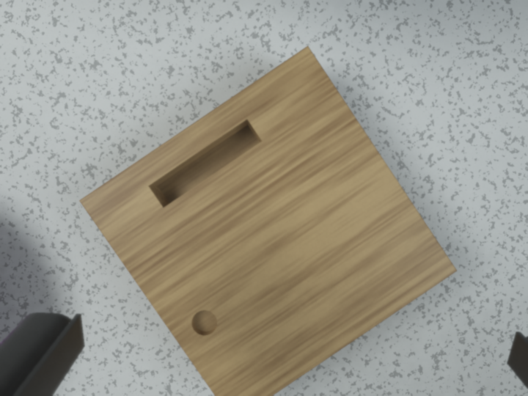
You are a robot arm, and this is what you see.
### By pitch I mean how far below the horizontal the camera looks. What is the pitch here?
88 deg

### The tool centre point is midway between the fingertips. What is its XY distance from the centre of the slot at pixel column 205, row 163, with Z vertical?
5.3 cm

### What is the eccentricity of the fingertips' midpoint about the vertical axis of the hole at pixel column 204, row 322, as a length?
3.4 cm

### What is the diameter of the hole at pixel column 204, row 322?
1.0 cm

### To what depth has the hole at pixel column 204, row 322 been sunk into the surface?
0.4 cm

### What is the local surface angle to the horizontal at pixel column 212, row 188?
0 deg

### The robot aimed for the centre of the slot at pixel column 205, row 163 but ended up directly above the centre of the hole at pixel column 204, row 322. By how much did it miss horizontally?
6.1 cm

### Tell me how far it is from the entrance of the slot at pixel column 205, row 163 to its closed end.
1.4 cm

